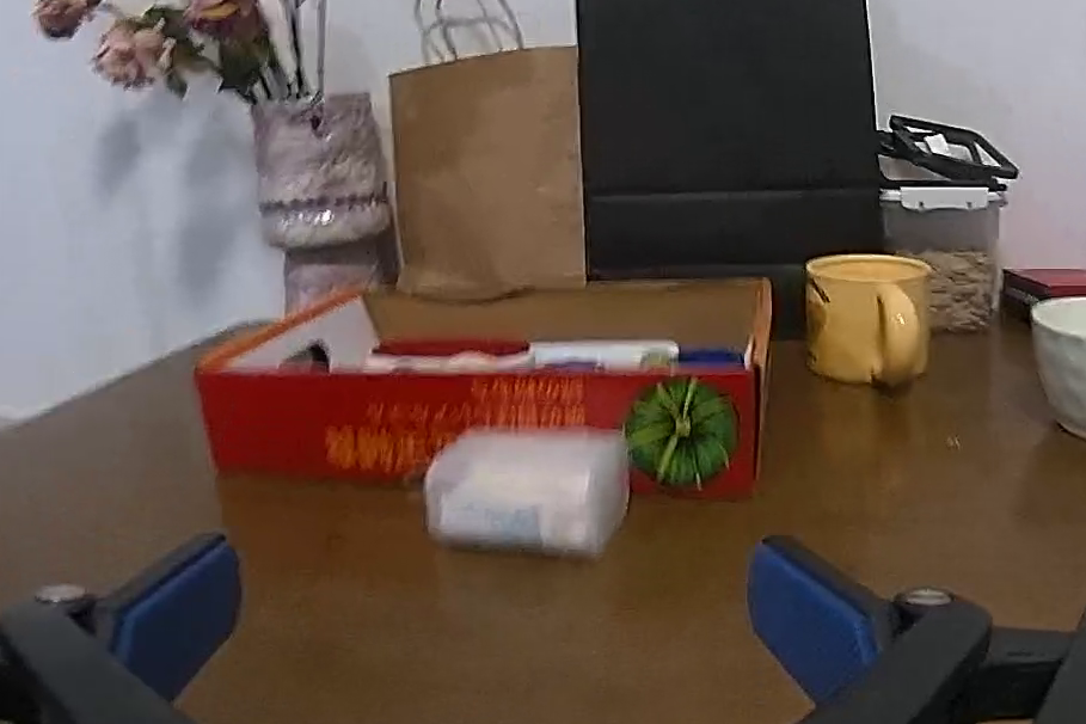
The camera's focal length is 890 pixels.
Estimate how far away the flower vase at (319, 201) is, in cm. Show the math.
True size ≈ 12.7 cm
Edges: (261, 207), (388, 195)
Apparent size = √((388 − 261)² + (207 − 195)²) = 128 px
Distance from the camera = focal length × true size ÷ apparent size = 890 × 12.7 ÷ 128 = 88.3 cm
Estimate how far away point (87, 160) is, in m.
1.063
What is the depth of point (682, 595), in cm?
35.1
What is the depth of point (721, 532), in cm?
40.1
